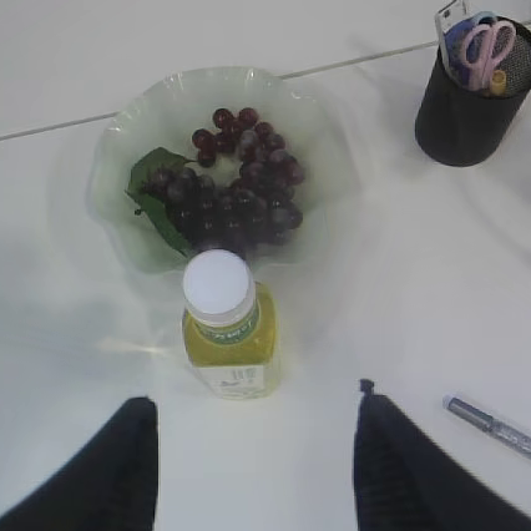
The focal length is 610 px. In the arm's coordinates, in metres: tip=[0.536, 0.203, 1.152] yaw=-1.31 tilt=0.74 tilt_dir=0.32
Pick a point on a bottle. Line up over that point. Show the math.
Bottle: pixel (231, 333)
Spot straight below the gripper: (274, 499)
Gap right in the image: about -0.022 m
Gap up in the image: about 0.087 m
Image right, in the arm's axes = (cos(yaw), sin(yaw)) = (cos(-1.31), sin(-1.31)) = (0.258, -0.966)
Image up, in the arm's axes = (-sin(yaw), cos(yaw)) = (0.966, 0.258)
Move = gap right * image right + gap up * image up = -0.022 * (0.258, -0.966) + 0.087 * (0.966, 0.258) = (0.078, 0.044) m
New position = tip + move = (0.536, 0.203) + (0.078, 0.044) = (0.614, 0.247) m
Length of the move = sqrt(0.078^2 + 0.044^2) = 0.090 m
Lined up before the move (within 0.02 m)? 0.090 >= 0.02, so no
